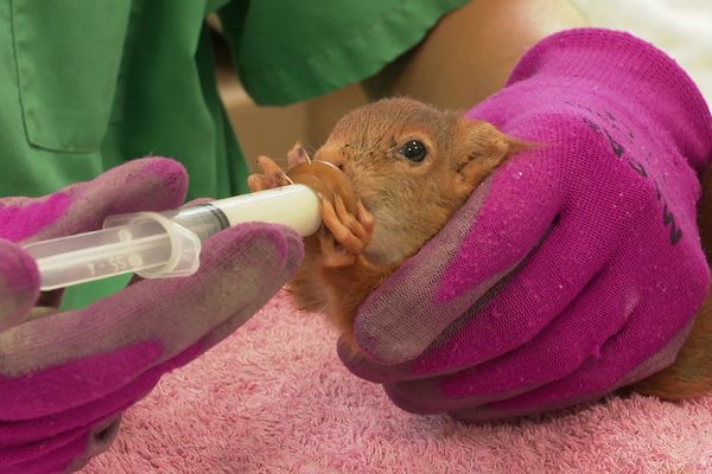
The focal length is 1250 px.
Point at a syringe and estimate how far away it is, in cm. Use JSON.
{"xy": [184, 230], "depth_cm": 32.6}
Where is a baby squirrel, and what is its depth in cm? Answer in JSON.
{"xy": [386, 196], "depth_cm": 40.0}
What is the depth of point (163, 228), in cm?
32.7
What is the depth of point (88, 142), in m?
0.55
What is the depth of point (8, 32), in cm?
52.3
